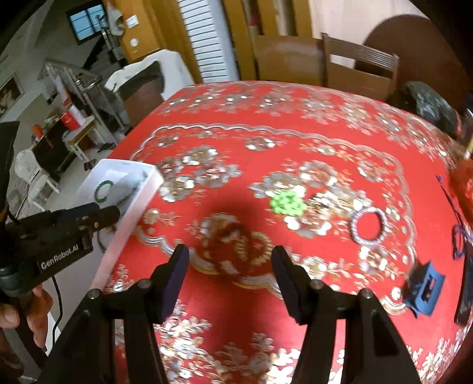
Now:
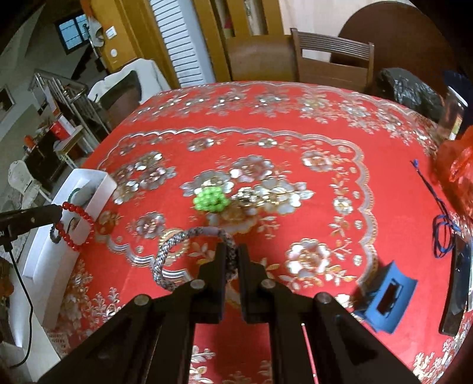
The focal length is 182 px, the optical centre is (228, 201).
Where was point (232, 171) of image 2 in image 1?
[302, 175]
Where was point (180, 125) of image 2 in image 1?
[229, 120]
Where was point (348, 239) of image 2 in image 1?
[398, 242]
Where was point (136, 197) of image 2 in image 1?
[194, 195]
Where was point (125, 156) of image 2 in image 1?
[167, 149]
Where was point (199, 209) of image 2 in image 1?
[277, 212]
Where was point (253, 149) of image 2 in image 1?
[315, 154]
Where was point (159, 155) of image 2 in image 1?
[213, 151]
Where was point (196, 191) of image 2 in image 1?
[268, 193]
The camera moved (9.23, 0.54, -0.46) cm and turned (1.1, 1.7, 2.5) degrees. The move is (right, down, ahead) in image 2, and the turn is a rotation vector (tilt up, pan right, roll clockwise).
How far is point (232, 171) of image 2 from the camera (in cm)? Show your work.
In image 1: (302, 175)
Lens distortion: too large to triangulate
Depth by eye ≈ 25.8 cm
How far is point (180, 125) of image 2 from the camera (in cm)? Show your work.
In image 1: (229, 120)
Lens distortion: too large to triangulate
Depth by eye ≈ 37.5 cm
